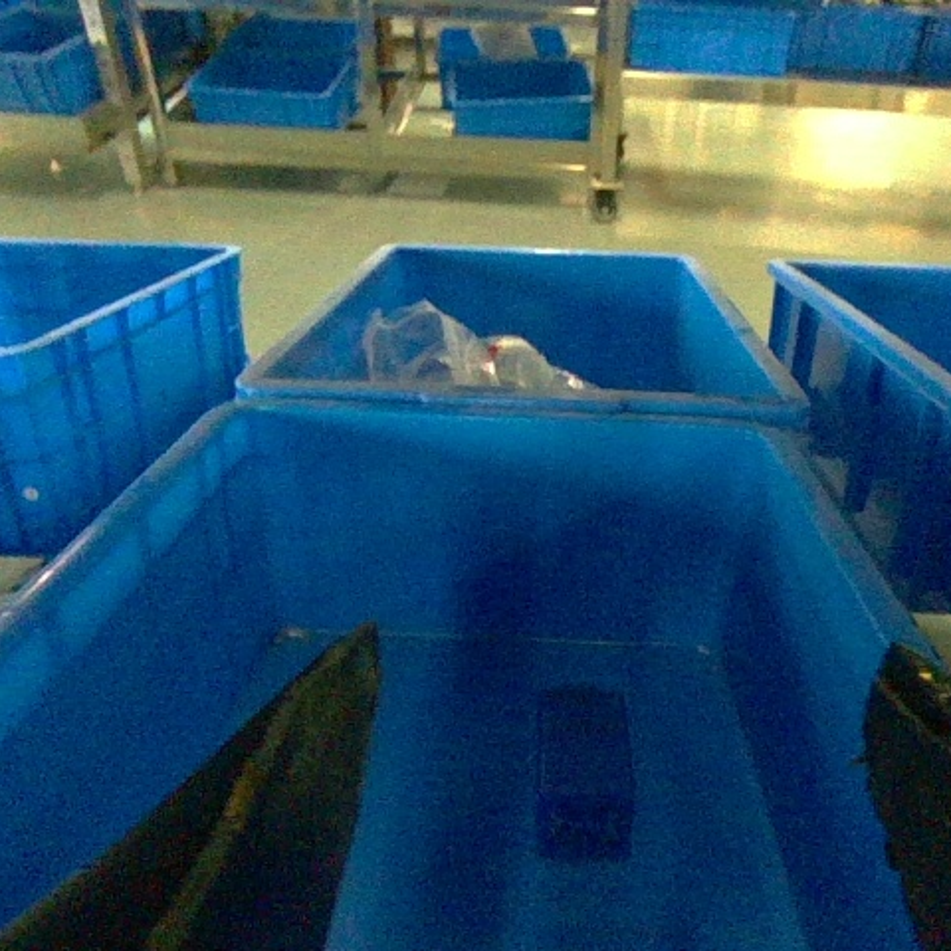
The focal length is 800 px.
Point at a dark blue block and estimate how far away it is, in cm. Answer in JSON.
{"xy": [587, 775], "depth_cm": 36.7}
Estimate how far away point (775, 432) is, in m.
0.452
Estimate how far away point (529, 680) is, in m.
0.489
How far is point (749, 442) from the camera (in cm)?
45.5
